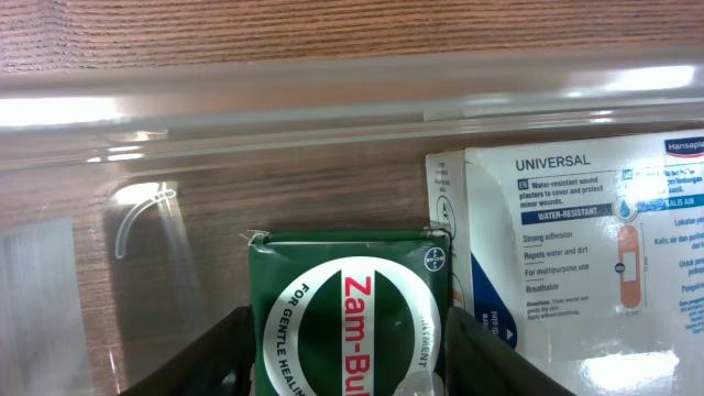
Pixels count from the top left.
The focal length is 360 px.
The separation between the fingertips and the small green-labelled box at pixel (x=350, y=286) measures 1.0 cm.
